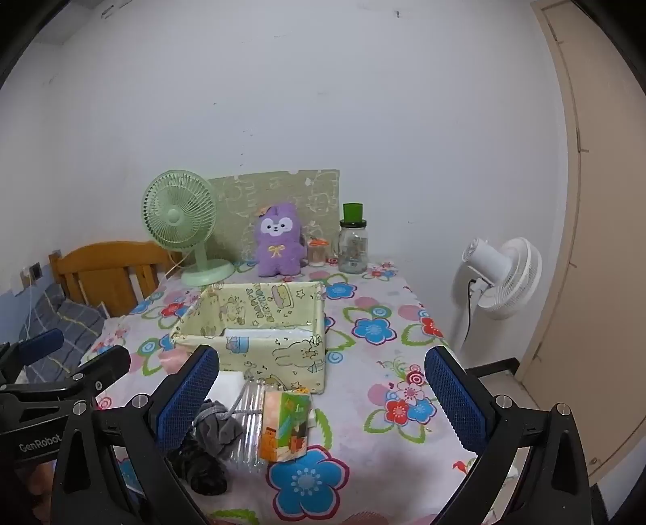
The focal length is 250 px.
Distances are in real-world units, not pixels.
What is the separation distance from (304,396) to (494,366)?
136.1 cm

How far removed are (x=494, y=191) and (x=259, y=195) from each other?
2.741ft

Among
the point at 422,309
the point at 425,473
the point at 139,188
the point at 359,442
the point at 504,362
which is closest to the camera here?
the point at 425,473

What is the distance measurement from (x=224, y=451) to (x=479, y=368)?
4.406 ft

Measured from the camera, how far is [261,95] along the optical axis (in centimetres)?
59.9

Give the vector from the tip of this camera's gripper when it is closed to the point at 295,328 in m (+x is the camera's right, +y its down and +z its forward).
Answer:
(-0.045, 0.054, 0.297)

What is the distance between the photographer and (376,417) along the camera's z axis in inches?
10.42

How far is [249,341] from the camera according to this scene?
265 millimetres

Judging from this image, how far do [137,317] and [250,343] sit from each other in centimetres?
42.4

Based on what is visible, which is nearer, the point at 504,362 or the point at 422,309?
the point at 422,309

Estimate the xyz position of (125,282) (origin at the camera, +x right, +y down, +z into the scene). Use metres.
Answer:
(-0.812, 0.026, 0.798)

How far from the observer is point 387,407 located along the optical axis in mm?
278

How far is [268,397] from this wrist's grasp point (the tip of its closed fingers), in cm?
12.4

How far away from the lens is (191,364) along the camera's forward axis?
0.281 ft

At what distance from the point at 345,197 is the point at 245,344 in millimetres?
593

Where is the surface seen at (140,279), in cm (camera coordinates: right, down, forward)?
(-71.1, 1.2, 79.4)

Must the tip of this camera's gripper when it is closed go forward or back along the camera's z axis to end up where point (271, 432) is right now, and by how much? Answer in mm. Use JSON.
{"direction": "forward", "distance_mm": 65}

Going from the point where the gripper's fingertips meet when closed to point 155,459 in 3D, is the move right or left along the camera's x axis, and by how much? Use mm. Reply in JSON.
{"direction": "left", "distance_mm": 45}

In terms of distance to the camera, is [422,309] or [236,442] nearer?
[236,442]

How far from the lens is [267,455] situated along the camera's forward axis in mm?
184

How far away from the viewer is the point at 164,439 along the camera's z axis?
2.15 inches

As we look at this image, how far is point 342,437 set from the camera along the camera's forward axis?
9.55 inches

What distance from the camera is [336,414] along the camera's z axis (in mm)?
275

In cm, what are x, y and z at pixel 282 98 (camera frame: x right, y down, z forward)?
(-11.8, -54.0, 60.7)

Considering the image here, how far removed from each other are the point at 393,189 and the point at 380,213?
90 millimetres

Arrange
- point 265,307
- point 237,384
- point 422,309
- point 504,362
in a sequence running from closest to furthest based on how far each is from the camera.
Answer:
point 237,384 → point 265,307 → point 422,309 → point 504,362

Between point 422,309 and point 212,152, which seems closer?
point 422,309
